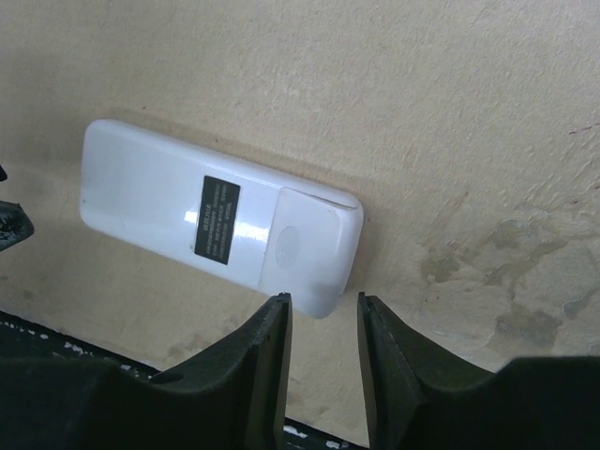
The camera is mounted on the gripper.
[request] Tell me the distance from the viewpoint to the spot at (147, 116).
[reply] about 7.8 inches
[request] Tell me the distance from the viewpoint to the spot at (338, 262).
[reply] about 6.3 inches
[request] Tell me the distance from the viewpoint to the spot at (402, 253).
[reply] about 6.8 inches
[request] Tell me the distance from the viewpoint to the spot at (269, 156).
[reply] about 7.2 inches
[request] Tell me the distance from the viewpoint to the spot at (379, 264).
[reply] about 7.0 inches
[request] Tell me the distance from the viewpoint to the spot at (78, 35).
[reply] about 7.9 inches
